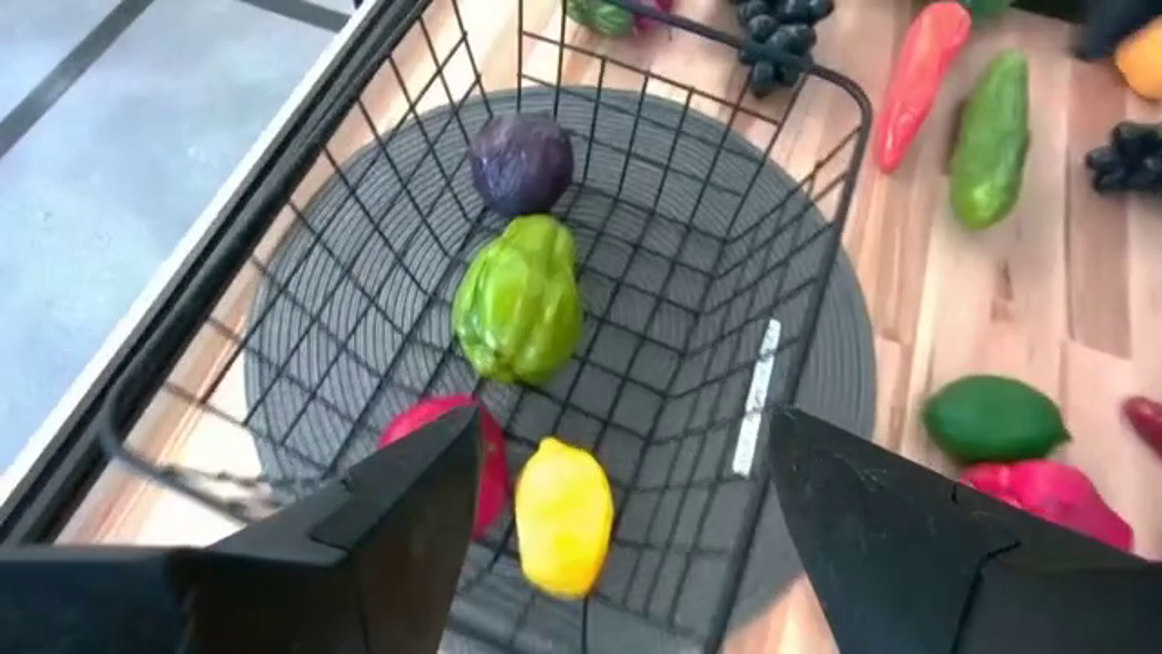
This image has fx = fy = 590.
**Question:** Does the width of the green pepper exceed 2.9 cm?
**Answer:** yes

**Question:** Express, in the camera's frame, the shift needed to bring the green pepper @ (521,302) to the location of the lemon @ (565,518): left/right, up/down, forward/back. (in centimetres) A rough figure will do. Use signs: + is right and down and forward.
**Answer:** (2, 10, -2)

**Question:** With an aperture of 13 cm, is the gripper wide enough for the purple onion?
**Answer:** yes

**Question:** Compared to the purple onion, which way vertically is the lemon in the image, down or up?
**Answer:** down

